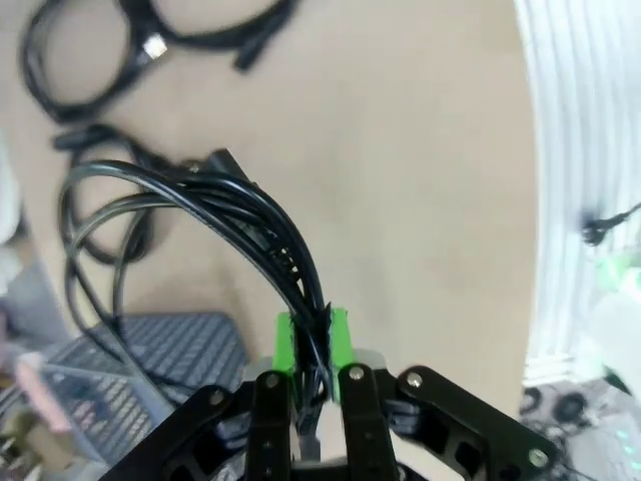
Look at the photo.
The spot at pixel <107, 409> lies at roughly 390 mm from the camera.
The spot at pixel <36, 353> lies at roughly 1832 mm from the camera.
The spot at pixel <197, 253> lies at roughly 349 mm from the camera.
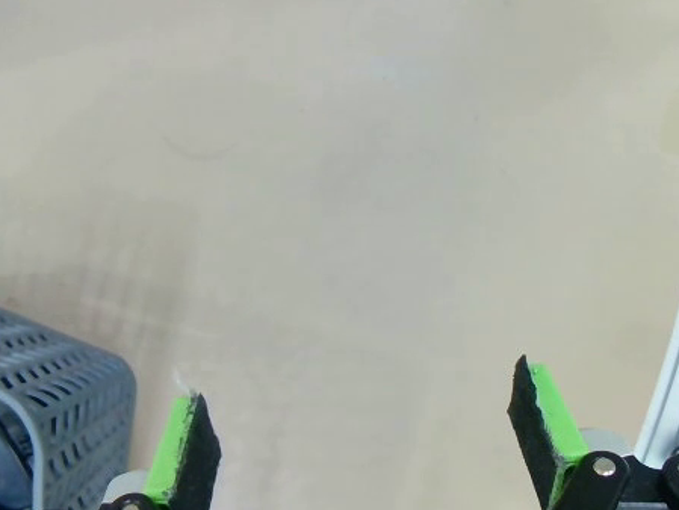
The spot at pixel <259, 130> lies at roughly 306 mm from the camera.
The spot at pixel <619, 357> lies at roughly 297 mm from the camera.
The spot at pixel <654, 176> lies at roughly 294 mm from the camera.
